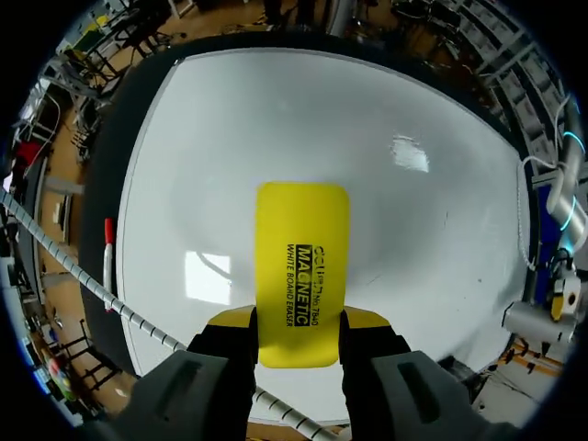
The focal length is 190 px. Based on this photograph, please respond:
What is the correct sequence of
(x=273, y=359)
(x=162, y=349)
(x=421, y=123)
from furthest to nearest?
(x=421, y=123) > (x=162, y=349) > (x=273, y=359)

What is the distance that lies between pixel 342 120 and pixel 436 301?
0.270 metres

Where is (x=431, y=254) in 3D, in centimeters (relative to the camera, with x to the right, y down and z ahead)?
(16.9, 3.7, 20.4)

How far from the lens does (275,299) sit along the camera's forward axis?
8.6 cm

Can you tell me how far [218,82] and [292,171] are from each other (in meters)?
0.184

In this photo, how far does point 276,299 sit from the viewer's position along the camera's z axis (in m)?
0.086

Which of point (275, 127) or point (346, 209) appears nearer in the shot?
point (346, 209)

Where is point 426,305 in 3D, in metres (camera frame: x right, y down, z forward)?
(0.169, 0.107, 0.199)

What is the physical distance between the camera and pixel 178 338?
0.181 m

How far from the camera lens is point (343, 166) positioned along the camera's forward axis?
8.06 inches

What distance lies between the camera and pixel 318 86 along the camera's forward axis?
0.692ft

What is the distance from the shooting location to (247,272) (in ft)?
0.631

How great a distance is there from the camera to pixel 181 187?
0.194m

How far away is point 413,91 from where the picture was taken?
220mm

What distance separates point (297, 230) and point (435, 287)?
229mm

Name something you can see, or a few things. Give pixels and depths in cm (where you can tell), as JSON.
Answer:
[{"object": "whiteboard", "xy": [322, 120], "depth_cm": 20.7}, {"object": "marker", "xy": [108, 253]}, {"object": "eraser", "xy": [302, 266], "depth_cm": 8.7}]

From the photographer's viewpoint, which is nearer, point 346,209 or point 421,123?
point 346,209

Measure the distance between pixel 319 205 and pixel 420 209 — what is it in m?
0.184
